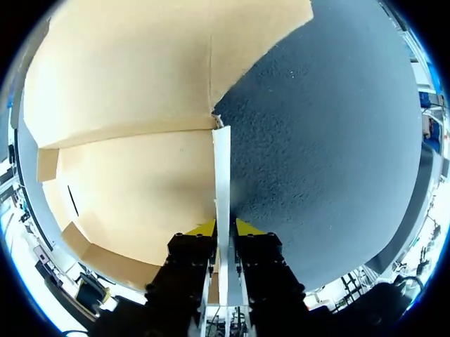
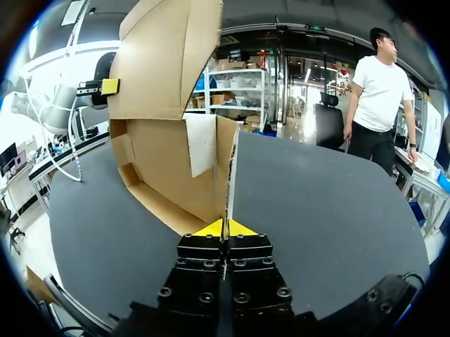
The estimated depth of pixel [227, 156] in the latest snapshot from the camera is 11.1 centimetres.
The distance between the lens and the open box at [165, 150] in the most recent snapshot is 17.5 centimetres.
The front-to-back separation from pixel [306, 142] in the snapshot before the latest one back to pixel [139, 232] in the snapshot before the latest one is 2.1 centimetres.
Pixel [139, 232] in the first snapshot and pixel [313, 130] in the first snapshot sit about 16.7 centimetres from each other.
